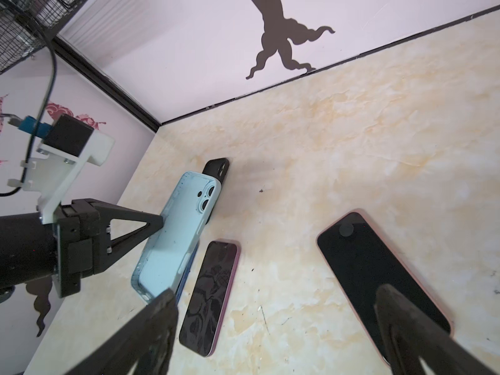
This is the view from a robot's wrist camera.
Query: quick one: gripper goes right, does it move toward the case near (169, 250)?
Result: No
Query: In this frame, does nudging the dark phone near (198, 335) right put more distance between it and the gripper?
Result: No
Query: If the gripper moves 20 cm forward, will its fingertips overshoot the dark phone near (198, 335)?
Result: Yes
Query: Gripper should avoid the dark phone near (198, 335). Up or down in the image?
Result: up
